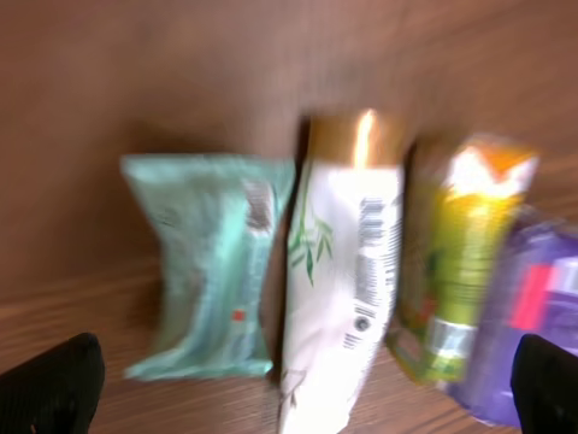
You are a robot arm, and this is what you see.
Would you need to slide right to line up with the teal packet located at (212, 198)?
No.
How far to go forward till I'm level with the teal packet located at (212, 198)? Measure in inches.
~4.3 inches.
